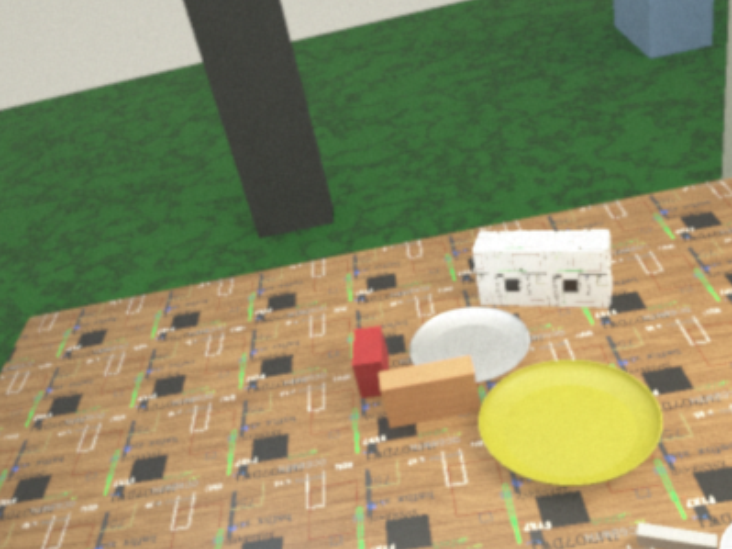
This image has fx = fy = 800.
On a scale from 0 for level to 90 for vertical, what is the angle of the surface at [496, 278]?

90°

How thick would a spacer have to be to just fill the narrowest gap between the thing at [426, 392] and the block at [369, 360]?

2.8 centimeters

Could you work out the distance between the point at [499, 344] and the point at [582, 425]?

18.8 centimeters

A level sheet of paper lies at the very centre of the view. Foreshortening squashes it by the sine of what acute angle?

32°

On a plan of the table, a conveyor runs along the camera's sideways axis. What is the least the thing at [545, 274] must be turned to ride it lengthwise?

18°

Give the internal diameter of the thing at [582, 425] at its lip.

20.3 centimeters

